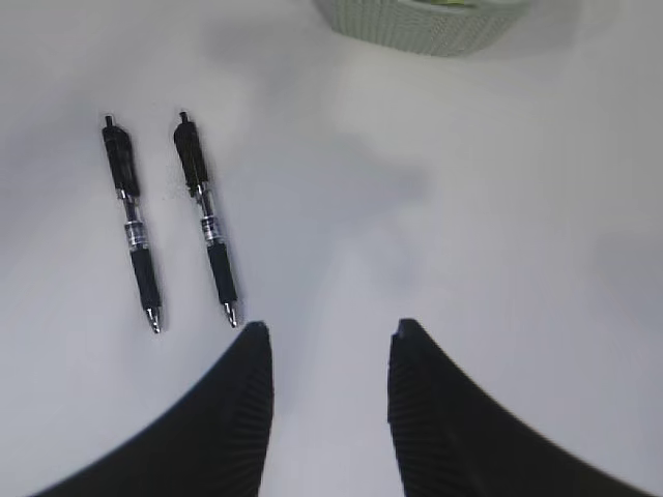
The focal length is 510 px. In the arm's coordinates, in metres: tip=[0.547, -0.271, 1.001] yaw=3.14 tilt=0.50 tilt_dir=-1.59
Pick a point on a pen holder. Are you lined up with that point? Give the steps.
Pen holder: pixel (442, 28)
Where the gripper would land: (319, 289)
Gap right in the picture ≈ 0.075 m
Gap up in the picture ≈ 0.157 m
Picture right, in the arm's axes = (cos(yaw), sin(yaw)) = (cos(3.14), sin(3.14)) = (-1.000, 0.002)
Picture up, in the arm's axes = (-sin(yaw), cos(yaw)) = (-0.002, -1.000)
Move = gap right · picture right + gap up · picture up = 0.075 · (-1.000, 0.002) + 0.157 · (-0.002, -1.000) = (-0.075, -0.157) m
New position = tip + move = (0.547, -0.271) + (-0.075, -0.157) = (0.472, -0.428) m
Length of the move = √((-0.075)² + (-0.157)²) = 0.174 m
Lined up (within 0.02 m)? 0.174 ≥ 0.02, so no
